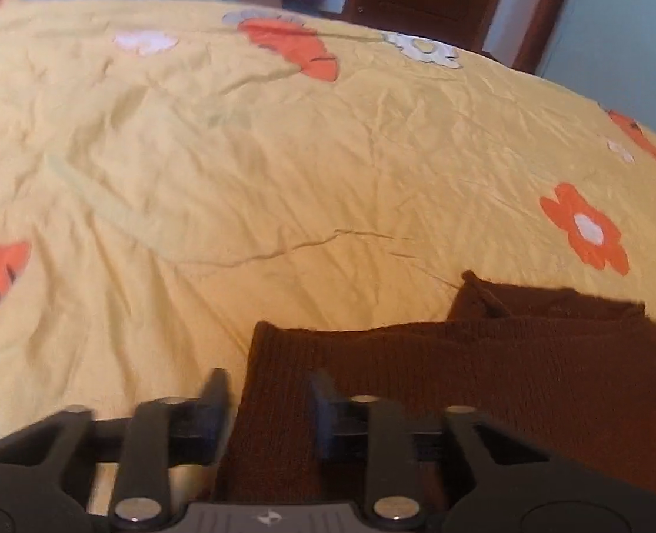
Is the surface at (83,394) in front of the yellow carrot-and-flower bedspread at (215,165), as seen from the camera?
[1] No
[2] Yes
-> 2
